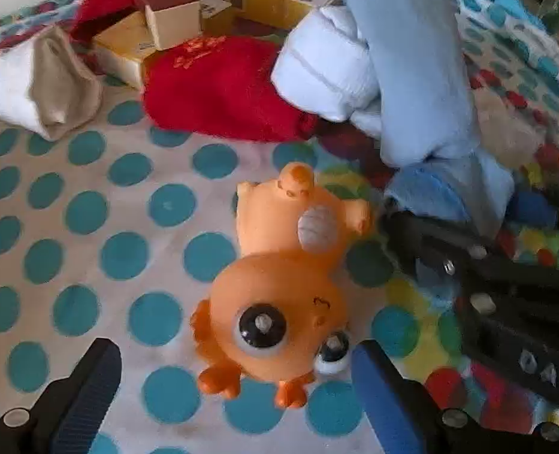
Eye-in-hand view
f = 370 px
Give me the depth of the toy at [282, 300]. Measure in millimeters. around 111 millimeters
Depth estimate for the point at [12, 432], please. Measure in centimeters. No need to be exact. around 5 centimeters
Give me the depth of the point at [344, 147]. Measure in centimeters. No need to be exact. around 20 centimeters
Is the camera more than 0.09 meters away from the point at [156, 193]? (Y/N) Y
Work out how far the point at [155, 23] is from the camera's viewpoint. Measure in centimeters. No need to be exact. around 17 centimeters
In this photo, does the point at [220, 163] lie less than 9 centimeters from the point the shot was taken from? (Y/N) N
